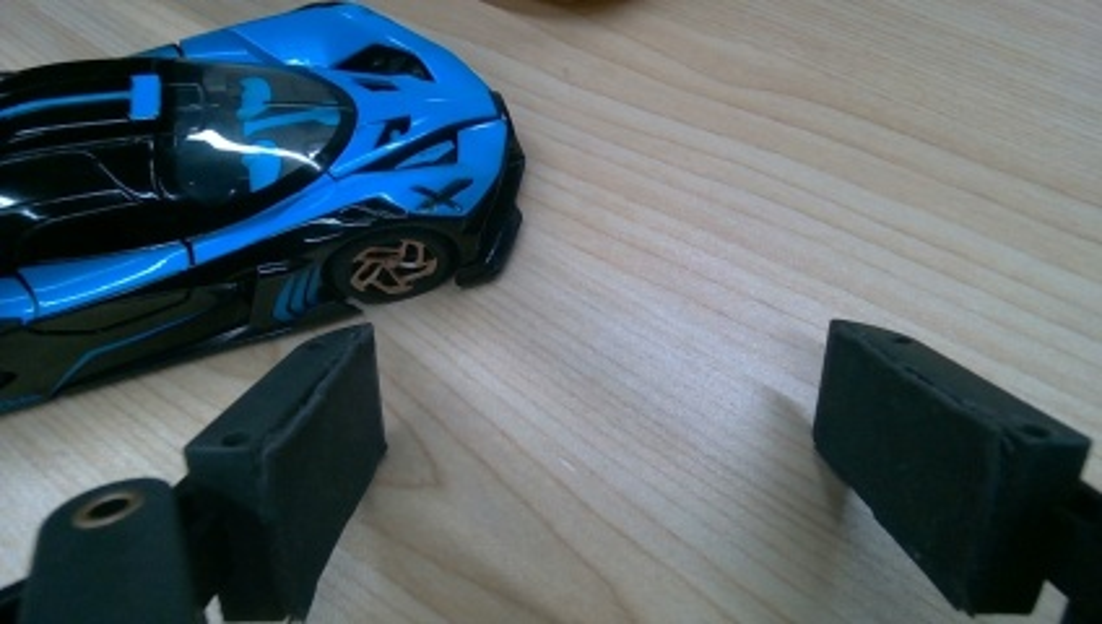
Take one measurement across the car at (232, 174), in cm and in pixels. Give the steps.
Actual span ~ 6.3 cm
Edges: (196, 38), (274, 329)
Span in pixels = sqrt((274 - 196)**2 + (329 - 38)**2) = 301 px
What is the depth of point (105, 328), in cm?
9.7
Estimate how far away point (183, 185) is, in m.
0.096
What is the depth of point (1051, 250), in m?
0.121
